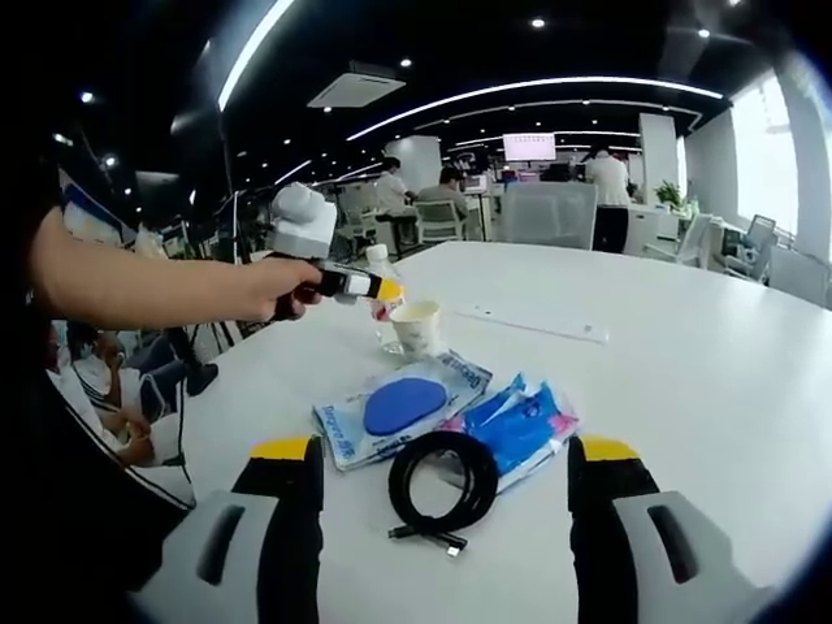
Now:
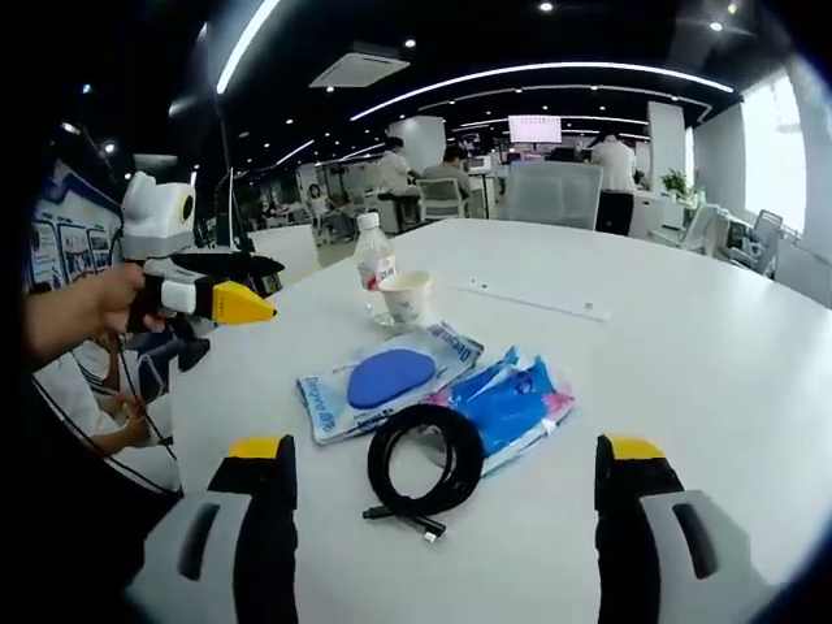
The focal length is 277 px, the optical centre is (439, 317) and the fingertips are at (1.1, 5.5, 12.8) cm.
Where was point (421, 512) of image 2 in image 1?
[444, 529]
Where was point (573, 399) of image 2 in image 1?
[577, 420]
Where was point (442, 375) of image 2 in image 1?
[454, 402]
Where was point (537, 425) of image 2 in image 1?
[545, 445]
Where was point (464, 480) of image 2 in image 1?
[482, 498]
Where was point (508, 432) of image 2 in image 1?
[519, 453]
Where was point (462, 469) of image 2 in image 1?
[479, 489]
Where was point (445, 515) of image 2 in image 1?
[465, 531]
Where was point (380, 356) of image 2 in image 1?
[393, 385]
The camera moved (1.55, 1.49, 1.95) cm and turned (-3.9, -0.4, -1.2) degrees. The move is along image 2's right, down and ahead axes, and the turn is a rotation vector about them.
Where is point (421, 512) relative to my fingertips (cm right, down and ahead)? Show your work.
In image 1: (444, 529)
Lens distortion: too large to triangulate
Depth by eye: about 18.0 cm
Right of the camera: about -1.4 cm
Down from the camera: about 15.6 cm
From the fingertips = (right, down, depth) - fingertips = (-1.4, 15.6, 18.0) - (1.1, 5.5, 12.8) = (-2.5, 10.1, 5.2) cm
Is that point where the fingertips would close? no
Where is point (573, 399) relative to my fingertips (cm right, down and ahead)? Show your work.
In image 1: (577, 420)
Lens distortion: too large to triangulate
Depth by eye: about 26.2 cm
Right of the camera: about 14.4 cm
Down from the camera: about 8.8 cm
From the fingertips = (right, down, depth) - fingertips = (14.4, 8.8, 26.2) - (1.1, 5.5, 12.8) = (13.3, 3.3, 13.4) cm
Is that point where the fingertips would close? no
